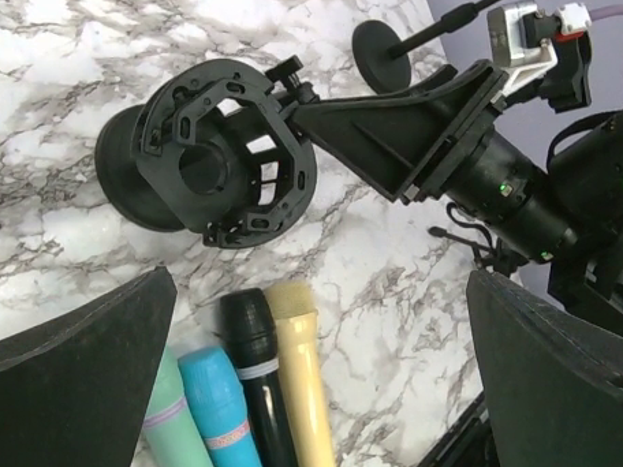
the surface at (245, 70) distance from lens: 30 centimetres
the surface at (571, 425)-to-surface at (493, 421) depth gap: 4 centimetres
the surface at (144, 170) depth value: 30 centimetres
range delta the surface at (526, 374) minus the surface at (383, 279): -53 centimetres
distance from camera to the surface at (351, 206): 62 centimetres
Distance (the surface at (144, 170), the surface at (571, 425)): 26 centimetres
